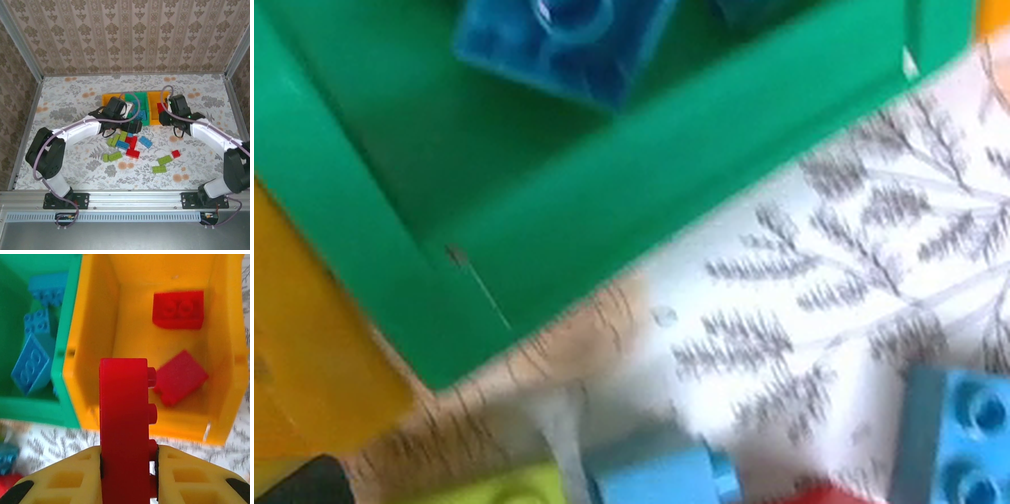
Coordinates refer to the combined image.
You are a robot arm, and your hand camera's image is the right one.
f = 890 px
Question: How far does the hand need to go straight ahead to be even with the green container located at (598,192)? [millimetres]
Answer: 57 mm.

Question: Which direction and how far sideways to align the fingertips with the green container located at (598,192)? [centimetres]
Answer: 2.9 cm left.

